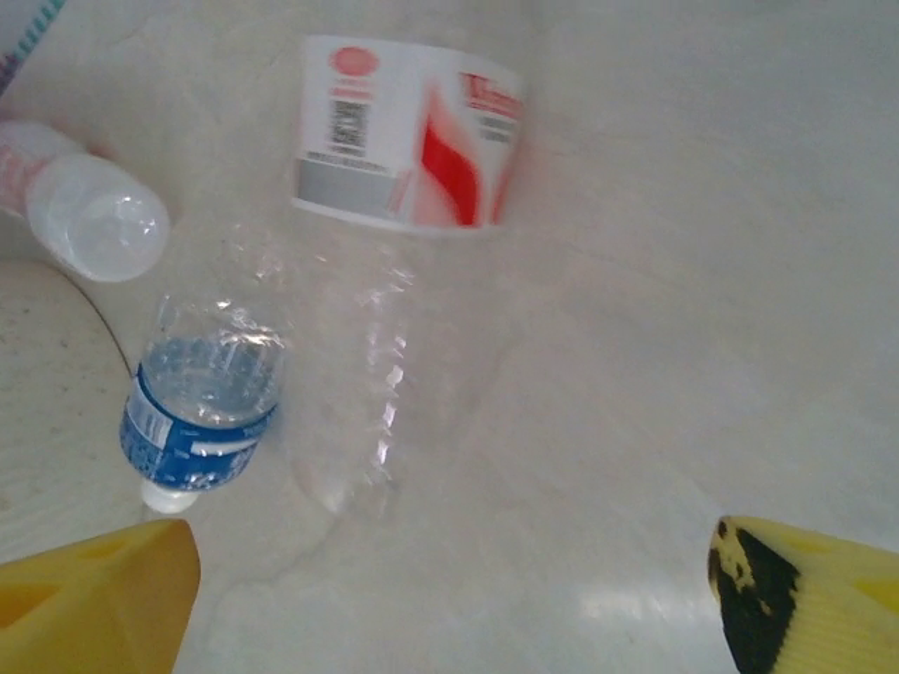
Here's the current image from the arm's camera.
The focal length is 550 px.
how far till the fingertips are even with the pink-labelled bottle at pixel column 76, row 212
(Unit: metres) About 0.182 m.
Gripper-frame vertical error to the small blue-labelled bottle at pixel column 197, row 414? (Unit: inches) Down 2.5 in.
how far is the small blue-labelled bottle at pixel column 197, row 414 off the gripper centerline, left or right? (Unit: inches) Left 4.3 in.
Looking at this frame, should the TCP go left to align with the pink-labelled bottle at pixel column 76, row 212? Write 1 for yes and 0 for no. 1
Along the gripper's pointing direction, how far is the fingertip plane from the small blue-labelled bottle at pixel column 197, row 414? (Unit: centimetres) About 13.3 cm.
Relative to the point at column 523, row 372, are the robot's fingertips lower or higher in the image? Lower.
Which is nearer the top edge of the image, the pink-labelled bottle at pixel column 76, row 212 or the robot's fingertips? The pink-labelled bottle at pixel column 76, row 212.
